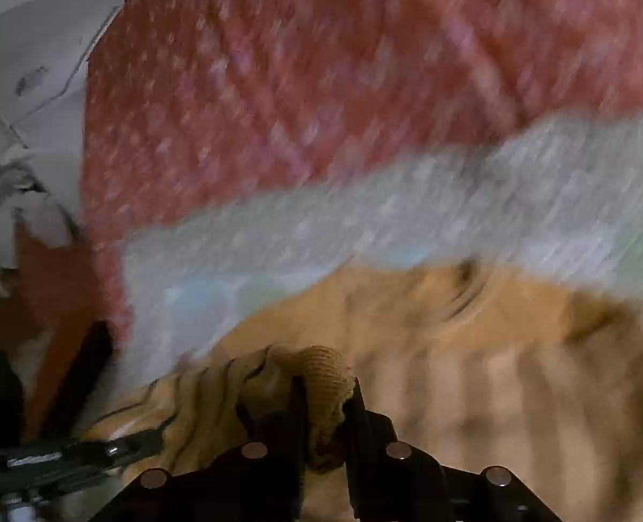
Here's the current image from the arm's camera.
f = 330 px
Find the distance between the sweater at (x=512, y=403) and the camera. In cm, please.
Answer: 16.4cm
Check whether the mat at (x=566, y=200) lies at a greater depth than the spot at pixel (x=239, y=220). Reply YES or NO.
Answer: NO
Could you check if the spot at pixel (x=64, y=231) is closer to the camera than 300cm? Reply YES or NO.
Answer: YES
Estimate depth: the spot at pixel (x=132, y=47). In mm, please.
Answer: 379mm
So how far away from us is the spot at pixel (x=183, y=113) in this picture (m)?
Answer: 0.375m
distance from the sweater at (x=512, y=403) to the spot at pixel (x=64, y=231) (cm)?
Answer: 175.1cm
